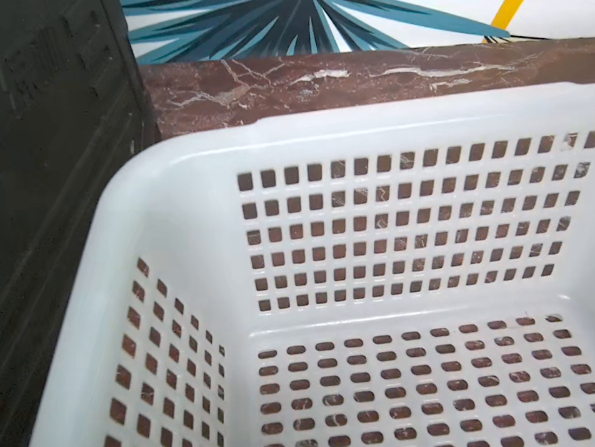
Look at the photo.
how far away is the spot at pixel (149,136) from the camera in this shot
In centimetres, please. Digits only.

30.3

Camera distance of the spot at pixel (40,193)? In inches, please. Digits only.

7.5

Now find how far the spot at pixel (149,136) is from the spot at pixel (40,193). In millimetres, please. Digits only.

121

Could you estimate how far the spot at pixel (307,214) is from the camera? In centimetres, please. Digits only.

19.2

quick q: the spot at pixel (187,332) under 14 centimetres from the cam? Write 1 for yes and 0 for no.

0

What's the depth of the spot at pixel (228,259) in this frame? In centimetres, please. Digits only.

19.9

